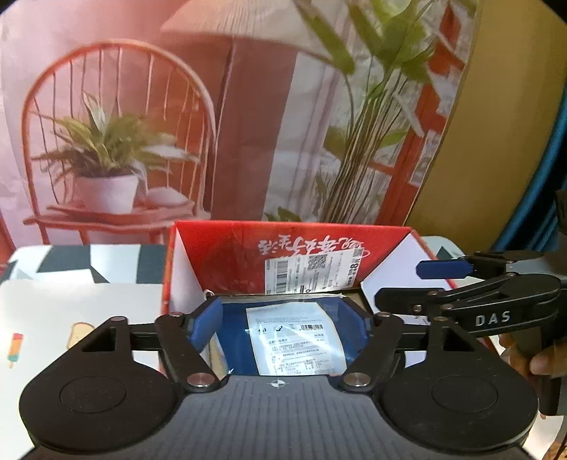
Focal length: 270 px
### Assess if the point at 485,198 is at a larger distance from the camera than the point at 189,378.
A: No
B: Yes
B: Yes

### Can you tell how far the point at 160,171 is from the camera?
A: 9 inches
B: 18 inches
C: 5 inches
D: 34 inches
B: 18 inches

### Which of the point at 472,120 or the point at 168,254 is the shorter distance from the camera?
A: the point at 472,120
B: the point at 168,254
B: the point at 168,254

### Estimate the camera's range to the point at 253,273.
A: 4 inches
B: 13 inches
C: 7 inches
B: 13 inches

### Looking at this photo, what's the depth of the point at 52,220?
A: 10 inches
B: 17 inches
B: 17 inches

